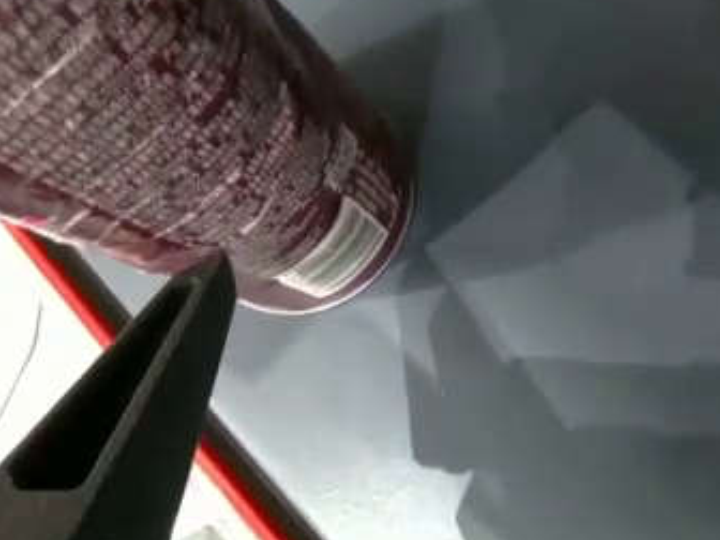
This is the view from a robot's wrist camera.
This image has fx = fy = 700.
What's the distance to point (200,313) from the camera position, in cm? About 11.2 cm
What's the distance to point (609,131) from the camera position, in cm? About 20.6 cm
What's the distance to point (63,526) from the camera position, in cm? About 7.4 cm
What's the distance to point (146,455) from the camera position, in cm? About 9.1 cm
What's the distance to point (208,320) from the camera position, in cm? About 11.5 cm
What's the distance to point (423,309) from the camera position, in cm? About 20.9 cm
